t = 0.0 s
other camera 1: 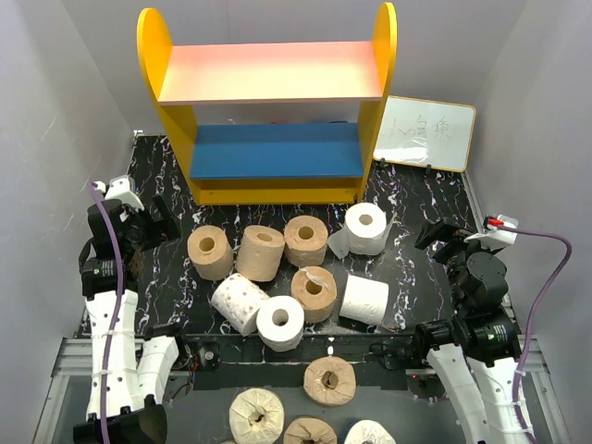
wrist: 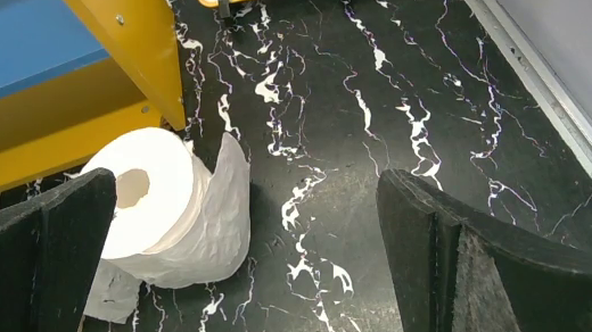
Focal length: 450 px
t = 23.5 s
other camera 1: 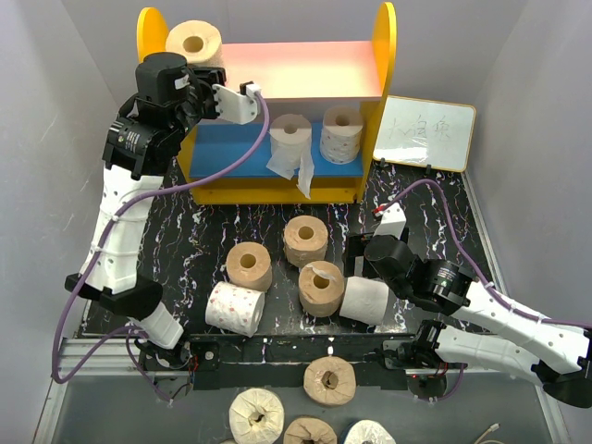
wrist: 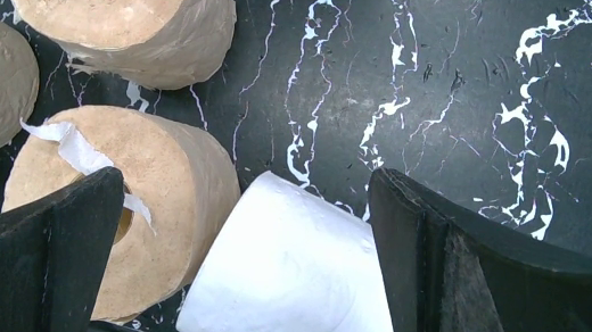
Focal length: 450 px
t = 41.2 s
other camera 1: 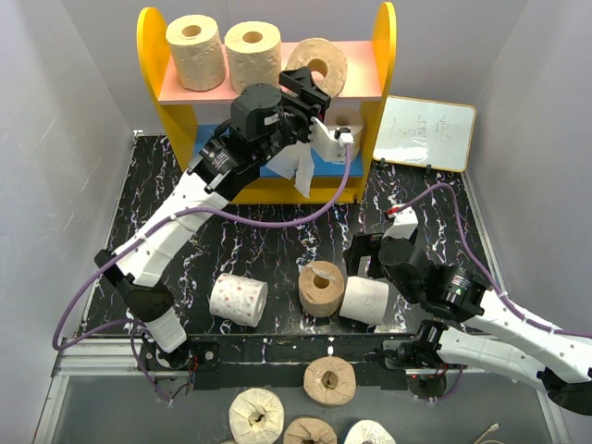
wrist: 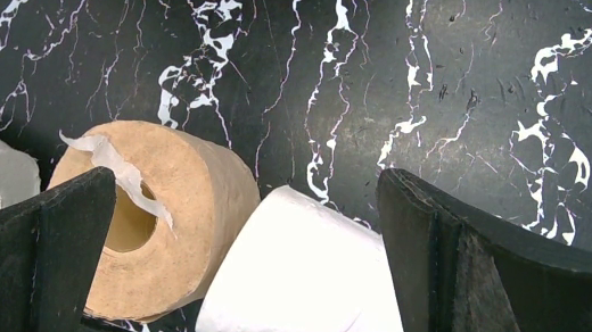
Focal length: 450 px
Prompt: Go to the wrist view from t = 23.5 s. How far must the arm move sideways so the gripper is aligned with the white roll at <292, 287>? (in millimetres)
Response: About 19 mm to the right, I think.

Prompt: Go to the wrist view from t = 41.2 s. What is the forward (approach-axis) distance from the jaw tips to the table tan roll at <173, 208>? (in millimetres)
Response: About 39 mm.

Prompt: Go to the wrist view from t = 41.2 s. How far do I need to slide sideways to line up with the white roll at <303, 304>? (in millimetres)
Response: Just about 25 mm to the right.

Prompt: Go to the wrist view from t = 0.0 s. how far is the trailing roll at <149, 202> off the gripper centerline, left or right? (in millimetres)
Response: Probably 82 mm to the left.

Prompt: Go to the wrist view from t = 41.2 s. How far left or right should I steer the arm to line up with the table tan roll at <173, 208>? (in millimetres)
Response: Something like 43 mm to the left.

